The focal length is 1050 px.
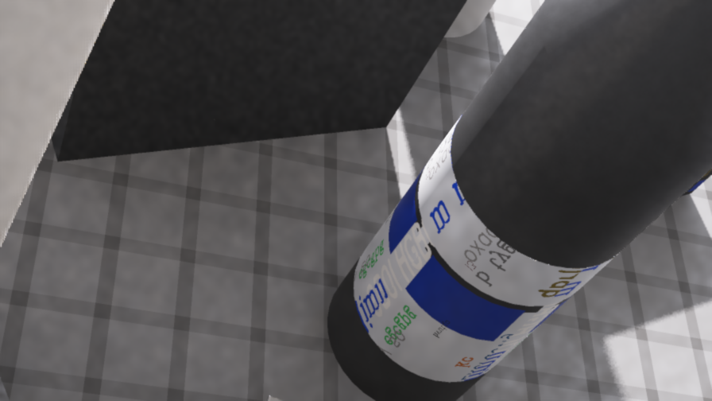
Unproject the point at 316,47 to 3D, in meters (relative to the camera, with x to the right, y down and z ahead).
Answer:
(-0.020, -0.079, 0.544)

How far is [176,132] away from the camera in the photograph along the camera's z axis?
0.565 meters

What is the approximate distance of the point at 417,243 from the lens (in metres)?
0.460

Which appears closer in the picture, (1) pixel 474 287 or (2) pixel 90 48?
(2) pixel 90 48

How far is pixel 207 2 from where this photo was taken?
48.1cm

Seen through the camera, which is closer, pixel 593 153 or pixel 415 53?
pixel 593 153

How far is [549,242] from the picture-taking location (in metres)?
0.410

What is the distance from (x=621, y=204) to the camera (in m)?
0.387

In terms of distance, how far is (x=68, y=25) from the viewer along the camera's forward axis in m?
0.210

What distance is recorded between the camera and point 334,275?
0.572 m

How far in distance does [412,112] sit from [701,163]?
304 millimetres

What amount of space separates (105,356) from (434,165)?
18.3cm

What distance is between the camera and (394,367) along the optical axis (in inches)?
20.16

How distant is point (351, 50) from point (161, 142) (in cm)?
11.3

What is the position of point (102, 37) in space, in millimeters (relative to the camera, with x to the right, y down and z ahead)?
(-115, -73, 476)

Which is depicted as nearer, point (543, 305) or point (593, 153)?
point (593, 153)

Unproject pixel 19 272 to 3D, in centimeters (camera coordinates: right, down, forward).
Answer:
(-16.2, 3.5, 50.8)

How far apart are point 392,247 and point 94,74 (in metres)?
0.162

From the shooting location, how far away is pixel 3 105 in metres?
0.218

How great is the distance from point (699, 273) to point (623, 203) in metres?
0.315

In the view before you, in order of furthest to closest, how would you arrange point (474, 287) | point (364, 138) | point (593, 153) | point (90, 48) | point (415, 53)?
point (364, 138) → point (415, 53) → point (474, 287) → point (593, 153) → point (90, 48)

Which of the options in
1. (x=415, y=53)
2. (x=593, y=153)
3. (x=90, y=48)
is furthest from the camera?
(x=415, y=53)

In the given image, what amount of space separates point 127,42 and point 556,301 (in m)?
0.226
